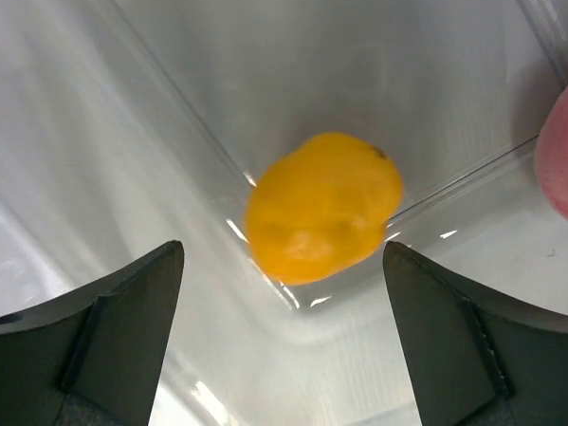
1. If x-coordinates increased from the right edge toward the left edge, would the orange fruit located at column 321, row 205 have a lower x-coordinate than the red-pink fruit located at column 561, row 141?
no
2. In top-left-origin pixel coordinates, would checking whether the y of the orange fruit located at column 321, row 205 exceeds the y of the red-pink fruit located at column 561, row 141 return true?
yes
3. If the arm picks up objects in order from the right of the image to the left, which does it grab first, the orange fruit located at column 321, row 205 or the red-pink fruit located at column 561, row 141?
the red-pink fruit
